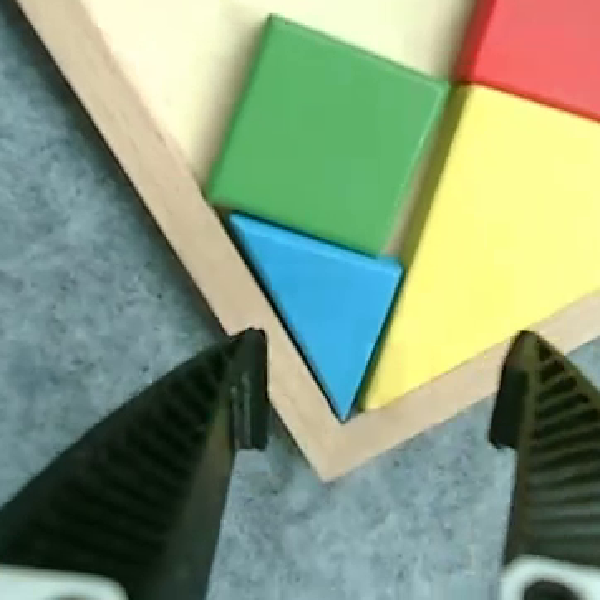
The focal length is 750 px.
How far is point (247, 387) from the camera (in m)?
0.113
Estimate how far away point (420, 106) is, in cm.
13.4
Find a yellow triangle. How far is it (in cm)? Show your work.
Pixel: (554, 201)
Edges: (459, 90), (574, 299)
Size in the image = sqrt((574 - 459)^2 + (299 - 90)^2) = 239 px
Physical size ≈ 4.8 cm
Depth = focal length * physical size / size in the image = 750 * 4.8 / 239 = 15.1 cm
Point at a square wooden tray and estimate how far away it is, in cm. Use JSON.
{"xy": [145, 7], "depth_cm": 13.3}
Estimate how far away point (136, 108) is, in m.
0.131
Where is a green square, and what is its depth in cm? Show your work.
Pixel: (333, 123)
Edges: (295, 229), (359, 50)
Size in the image = sqrt((359 - 295)^2 + (229 - 50)^2) = 190 px
Physical size ≈ 3.4 cm
Depth = focal length * physical size / size in the image = 750 * 3.4 / 190 = 13.4 cm
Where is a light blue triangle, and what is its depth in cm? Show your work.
Pixel: (329, 292)
Edges: (284, 319), (390, 258)
Size in the image = sqrt((390 - 284)^2 + (319 - 258)^2) = 122 px
Physical size ≈ 2.3 cm
Depth = focal length * physical size / size in the image = 750 * 2.3 / 122 = 14.1 cm
